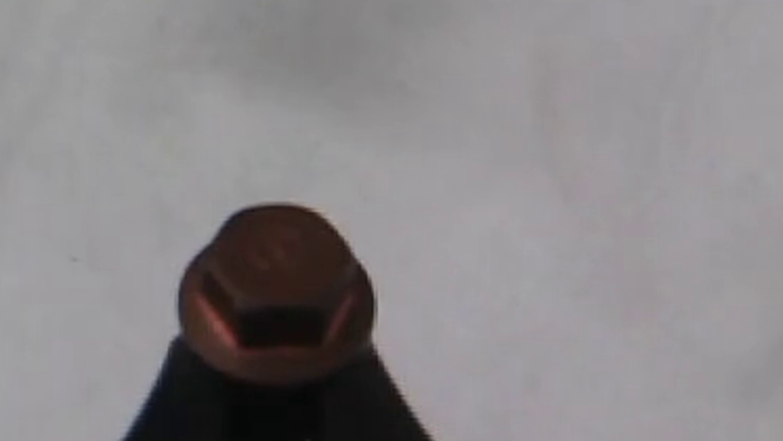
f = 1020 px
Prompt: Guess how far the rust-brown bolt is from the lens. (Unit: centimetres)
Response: approx. 9.2 cm

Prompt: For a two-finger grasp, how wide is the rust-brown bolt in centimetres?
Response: approx. 1.6 cm

